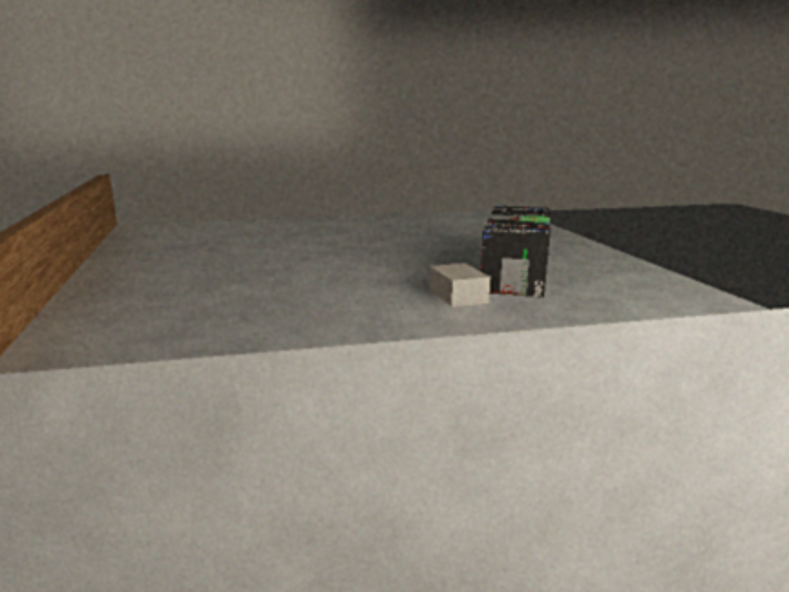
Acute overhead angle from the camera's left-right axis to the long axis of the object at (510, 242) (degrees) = 77
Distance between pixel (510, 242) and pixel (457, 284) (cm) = 9.8
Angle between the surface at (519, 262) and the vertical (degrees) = 0
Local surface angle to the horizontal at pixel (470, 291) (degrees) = 90
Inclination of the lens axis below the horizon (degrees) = 17
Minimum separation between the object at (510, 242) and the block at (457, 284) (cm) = 0.8
